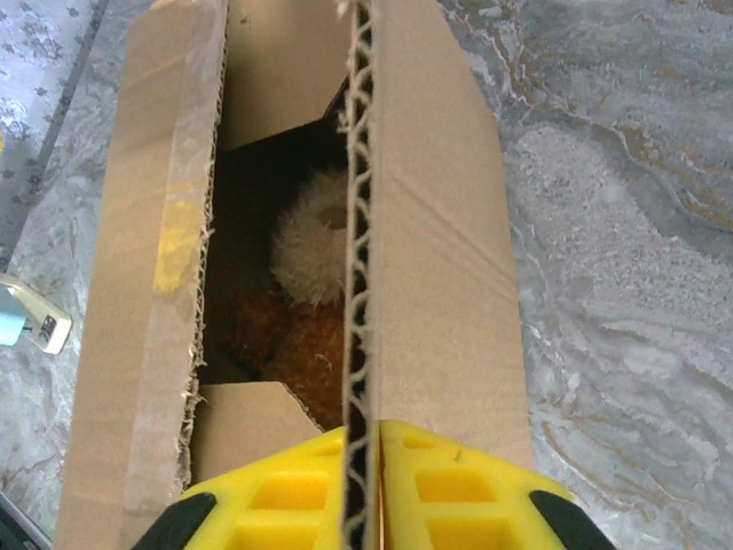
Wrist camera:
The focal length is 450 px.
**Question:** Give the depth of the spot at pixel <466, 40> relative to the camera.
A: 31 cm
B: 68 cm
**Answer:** A

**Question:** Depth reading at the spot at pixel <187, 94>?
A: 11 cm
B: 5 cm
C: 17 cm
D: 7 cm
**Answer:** C

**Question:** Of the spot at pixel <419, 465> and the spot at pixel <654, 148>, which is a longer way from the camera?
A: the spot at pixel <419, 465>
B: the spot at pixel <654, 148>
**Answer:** B

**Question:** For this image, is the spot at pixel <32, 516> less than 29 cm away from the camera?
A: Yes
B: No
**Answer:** B

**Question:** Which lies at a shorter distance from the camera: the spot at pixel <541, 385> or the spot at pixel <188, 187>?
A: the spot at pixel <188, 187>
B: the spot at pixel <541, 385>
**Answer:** A

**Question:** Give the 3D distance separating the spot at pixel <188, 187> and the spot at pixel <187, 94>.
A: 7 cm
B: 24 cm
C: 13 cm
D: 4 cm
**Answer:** D

